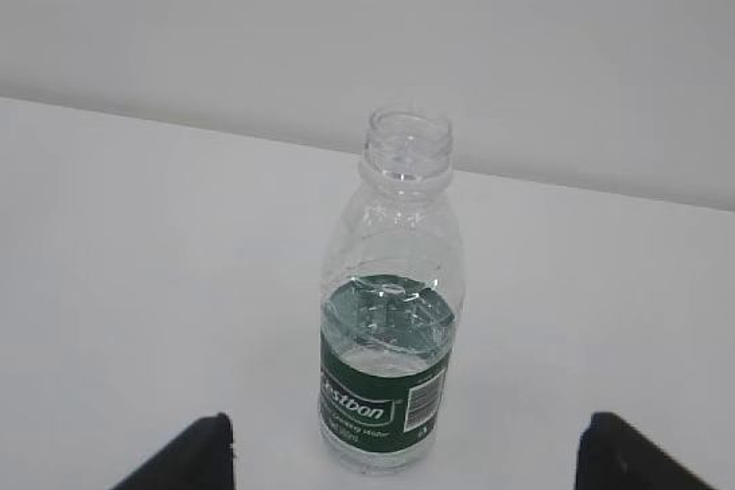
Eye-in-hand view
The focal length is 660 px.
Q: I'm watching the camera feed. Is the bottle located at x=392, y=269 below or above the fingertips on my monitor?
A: Above
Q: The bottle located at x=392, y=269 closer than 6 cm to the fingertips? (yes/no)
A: No
